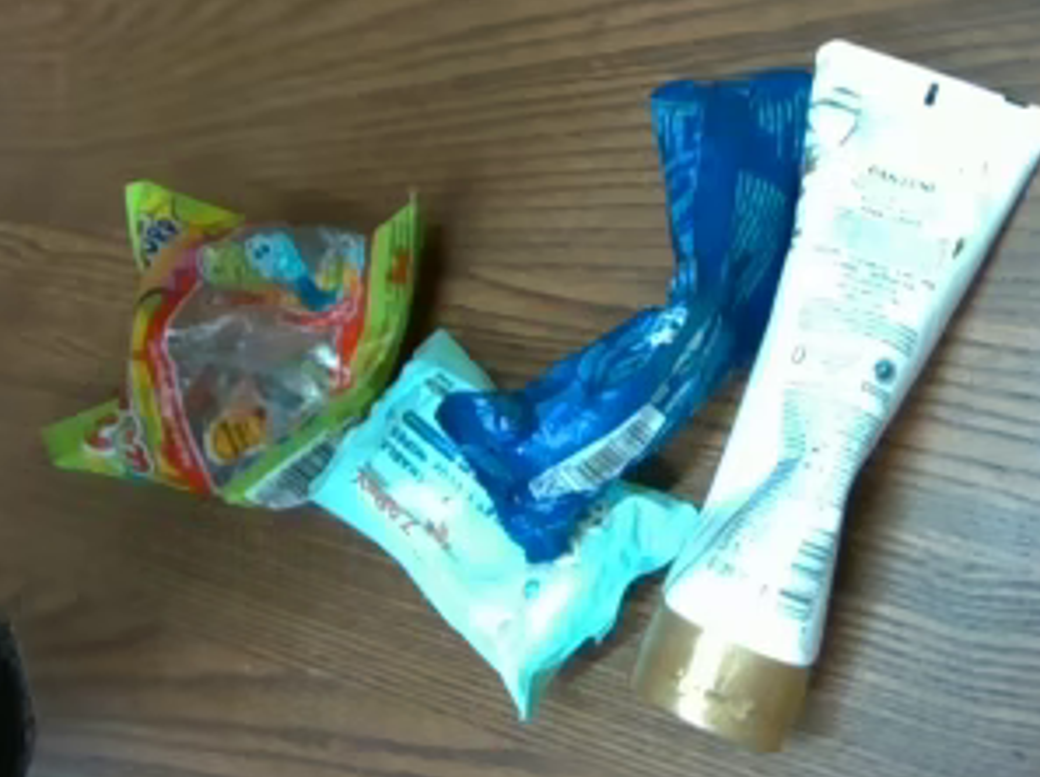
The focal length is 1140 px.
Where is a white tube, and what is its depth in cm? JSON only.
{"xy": [926, 145], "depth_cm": 35.3}
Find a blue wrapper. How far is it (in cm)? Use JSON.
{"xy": [555, 439], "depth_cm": 35.3}
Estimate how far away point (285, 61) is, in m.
0.520
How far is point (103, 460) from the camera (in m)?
0.454
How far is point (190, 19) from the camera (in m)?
0.556
